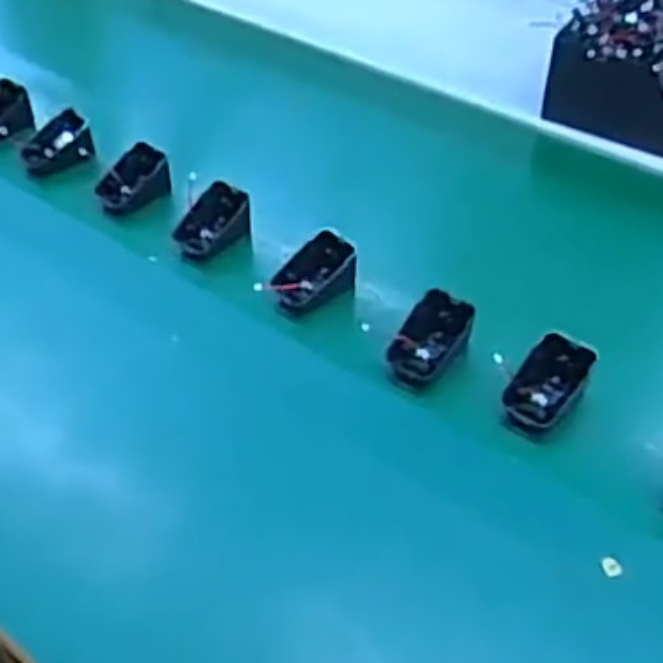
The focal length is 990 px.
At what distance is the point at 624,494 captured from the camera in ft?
2.13

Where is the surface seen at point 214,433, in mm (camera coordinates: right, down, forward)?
(-86, 77, 730)

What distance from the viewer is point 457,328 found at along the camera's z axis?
0.73m

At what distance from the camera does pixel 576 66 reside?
971 mm

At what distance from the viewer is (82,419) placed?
0.72 m

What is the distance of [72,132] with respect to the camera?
959 mm

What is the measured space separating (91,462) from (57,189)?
0.33 metres

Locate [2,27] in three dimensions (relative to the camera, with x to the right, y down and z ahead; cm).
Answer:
(-53.7, -49.3, 163.6)

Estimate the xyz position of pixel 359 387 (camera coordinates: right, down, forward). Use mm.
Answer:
(20, 43, 742)

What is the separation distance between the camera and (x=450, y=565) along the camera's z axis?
0.65m

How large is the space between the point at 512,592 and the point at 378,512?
0.11 meters

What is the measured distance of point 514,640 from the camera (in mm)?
591

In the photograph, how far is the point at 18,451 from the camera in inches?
27.53

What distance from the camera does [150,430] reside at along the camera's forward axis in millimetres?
729
